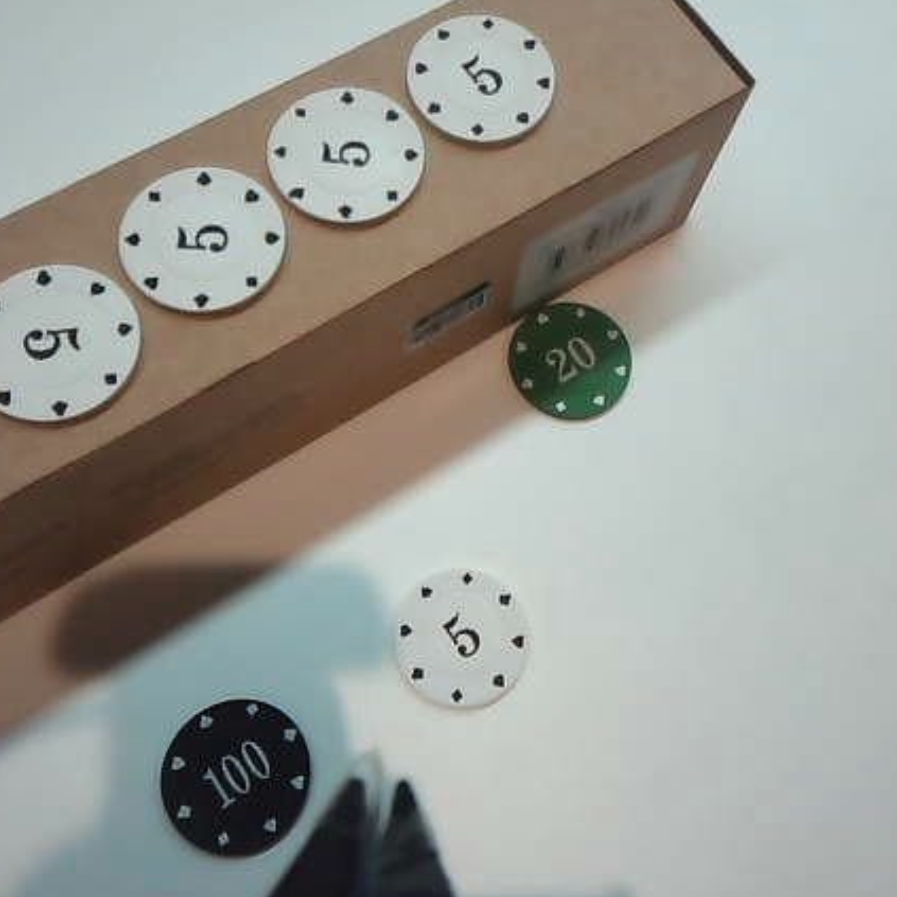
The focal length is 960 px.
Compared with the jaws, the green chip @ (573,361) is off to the right.
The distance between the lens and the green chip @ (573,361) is 30.0 centimetres.
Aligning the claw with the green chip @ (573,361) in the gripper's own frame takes 4.0 centimetres to the right and 4.6 centimetres down.
